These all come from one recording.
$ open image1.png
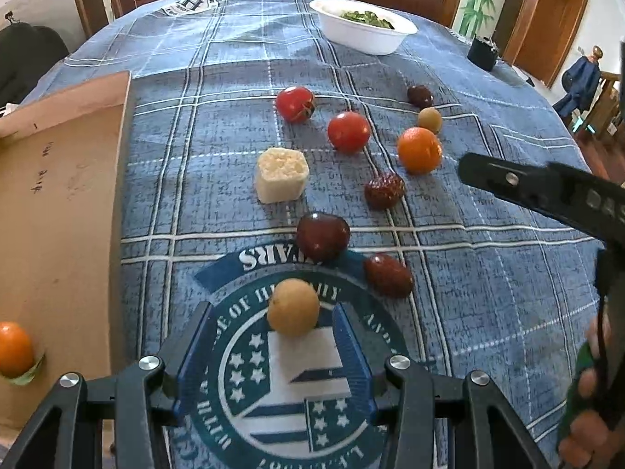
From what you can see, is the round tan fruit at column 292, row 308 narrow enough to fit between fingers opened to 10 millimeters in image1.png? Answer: no
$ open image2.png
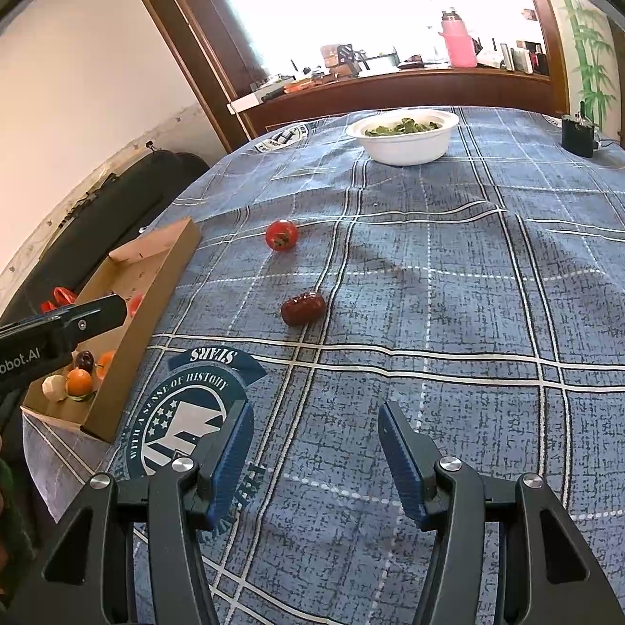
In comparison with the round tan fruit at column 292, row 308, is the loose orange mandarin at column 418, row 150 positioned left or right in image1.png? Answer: right
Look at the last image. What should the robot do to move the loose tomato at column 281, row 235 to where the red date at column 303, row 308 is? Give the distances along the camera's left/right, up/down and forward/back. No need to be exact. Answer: right by 23 millimeters, down by 73 millimeters, back by 59 millimeters
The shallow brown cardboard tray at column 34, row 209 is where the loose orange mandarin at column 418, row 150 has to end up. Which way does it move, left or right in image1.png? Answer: left
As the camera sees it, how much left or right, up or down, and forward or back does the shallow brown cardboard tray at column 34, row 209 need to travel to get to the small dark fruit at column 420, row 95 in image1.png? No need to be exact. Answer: right by 347 millimeters, up by 124 millimeters, forward by 72 millimeters
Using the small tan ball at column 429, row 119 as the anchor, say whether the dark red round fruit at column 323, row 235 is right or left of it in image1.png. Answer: left
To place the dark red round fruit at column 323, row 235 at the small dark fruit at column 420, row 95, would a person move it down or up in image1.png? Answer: up
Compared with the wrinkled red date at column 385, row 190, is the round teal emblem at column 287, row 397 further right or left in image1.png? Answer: left
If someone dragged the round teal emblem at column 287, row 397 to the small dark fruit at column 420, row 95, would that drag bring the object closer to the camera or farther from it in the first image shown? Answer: farther
